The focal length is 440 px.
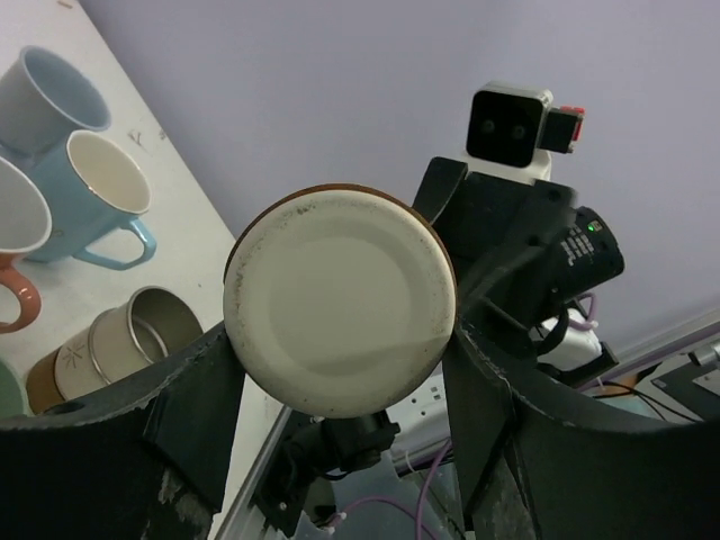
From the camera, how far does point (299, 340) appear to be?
0.408 ft

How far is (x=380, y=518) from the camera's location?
69.1 centimetres

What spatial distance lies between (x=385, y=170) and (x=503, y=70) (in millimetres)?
249

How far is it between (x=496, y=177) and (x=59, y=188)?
0.33 metres

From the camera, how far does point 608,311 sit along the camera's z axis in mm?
792

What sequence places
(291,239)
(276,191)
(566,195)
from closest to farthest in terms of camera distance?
(291,239)
(566,195)
(276,191)

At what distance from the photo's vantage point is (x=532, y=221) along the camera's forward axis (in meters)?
0.22

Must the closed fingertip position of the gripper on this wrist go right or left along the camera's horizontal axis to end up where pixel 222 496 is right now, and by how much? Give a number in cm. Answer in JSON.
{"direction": "left", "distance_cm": 3.2}

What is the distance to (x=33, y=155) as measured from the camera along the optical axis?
411 millimetres

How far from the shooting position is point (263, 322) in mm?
123

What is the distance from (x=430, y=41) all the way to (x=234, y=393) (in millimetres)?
722

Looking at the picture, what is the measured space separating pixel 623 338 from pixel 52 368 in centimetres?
85.7

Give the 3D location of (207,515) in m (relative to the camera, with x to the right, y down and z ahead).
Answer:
(-0.041, 0.062, 0.110)

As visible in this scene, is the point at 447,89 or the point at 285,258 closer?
the point at 285,258

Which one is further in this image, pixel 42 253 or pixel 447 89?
pixel 447 89

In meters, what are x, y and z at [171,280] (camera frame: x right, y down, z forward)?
(-0.247, 0.009, 0.551)

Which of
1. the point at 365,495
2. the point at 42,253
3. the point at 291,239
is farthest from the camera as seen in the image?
the point at 365,495

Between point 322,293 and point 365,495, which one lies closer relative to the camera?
point 322,293

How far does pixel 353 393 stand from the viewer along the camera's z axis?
4.98 inches

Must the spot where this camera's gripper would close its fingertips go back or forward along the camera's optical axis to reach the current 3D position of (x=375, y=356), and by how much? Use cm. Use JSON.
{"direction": "back", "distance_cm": 2.3}

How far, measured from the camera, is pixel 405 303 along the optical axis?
12.3cm

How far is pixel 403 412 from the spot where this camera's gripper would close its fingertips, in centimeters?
42.5

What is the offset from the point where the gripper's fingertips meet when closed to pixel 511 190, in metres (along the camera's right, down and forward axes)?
(0.088, -0.070, 0.094)

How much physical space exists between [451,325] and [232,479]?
1.462 ft

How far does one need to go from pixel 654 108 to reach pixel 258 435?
0.78 meters

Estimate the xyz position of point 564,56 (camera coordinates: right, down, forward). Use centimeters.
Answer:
(31.4, -34.6, 69.3)

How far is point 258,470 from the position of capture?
514 mm
